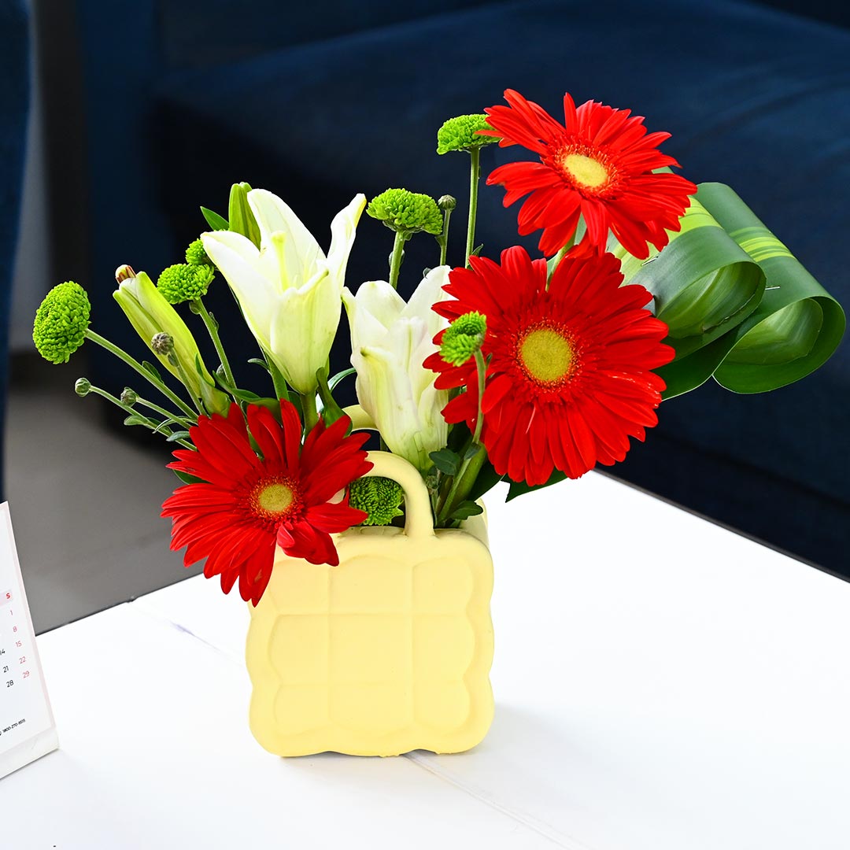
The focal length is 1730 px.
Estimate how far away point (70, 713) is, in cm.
86.8
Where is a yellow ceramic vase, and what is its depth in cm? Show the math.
Location: (378, 638)
Opposite edges: (282, 753), (480, 516)
Size in the image = √((480 - 282)² + (753 - 516)²) = 309 px
Actual size ≈ 14.2 cm
Depth = focal length × actual size / size in the image = 1730 × 14.2 / 309 = 79.5 cm
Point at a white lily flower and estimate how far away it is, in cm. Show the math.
Location: (287, 284)
Opposite edges: (270, 192), (306, 393)
Size in the image = √((306 - 270)² + (393 - 192)²) = 204 px
Actual size ≈ 8.6 cm
Depth = focal length × actual size / size in the image = 1730 × 8.6 / 204 = 72.9 cm
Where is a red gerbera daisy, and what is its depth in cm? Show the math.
Location: (556, 363)
Opposite edges: (513, 247), (592, 467)
Size in the image = √((592 - 513)² + (467 - 247)²) = 234 px
Actual size ≈ 9.4 cm
Depth = focal length × actual size / size in the image = 1730 × 9.4 / 234 = 69.5 cm
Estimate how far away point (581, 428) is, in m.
0.695
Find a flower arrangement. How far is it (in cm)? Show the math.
Location: (449, 340)
Opposite edges: (128, 423), (783, 245)
Size in the image = √((783 - 128)² + (423 - 245)²) = 679 px
Actual size ≈ 28.4 cm
Depth = focal length × actual size / size in the image = 1730 × 28.4 / 679 = 72.4 cm
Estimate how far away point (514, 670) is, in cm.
90.9
